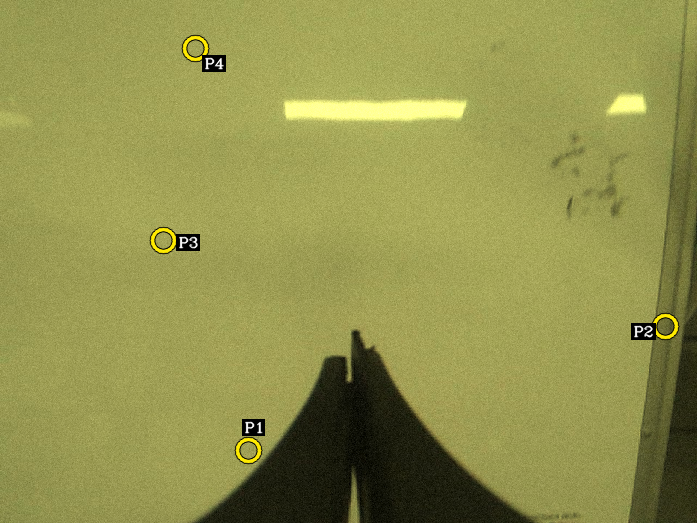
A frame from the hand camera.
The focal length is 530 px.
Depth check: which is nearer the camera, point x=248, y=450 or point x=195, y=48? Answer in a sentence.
Comparing how far point x=248, y=450 and point x=195, y=48 are from the camera, the nearer is point x=195, y=48.

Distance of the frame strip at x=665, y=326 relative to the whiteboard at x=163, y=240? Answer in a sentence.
Measured point to point, the whiteboard at x=163, y=240 and the frame strip at x=665, y=326 are 13.3 inches apart.

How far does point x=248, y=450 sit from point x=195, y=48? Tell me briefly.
The distance of point x=195, y=48 from point x=248, y=450 is about 10.8 inches.

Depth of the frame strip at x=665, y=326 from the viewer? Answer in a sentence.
In this image, the depth of the frame strip at x=665, y=326 is roughly 14.2 inches.

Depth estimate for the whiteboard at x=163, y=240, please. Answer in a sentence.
Looking through the camera, the whiteboard at x=163, y=240 is about 13.7 inches away.

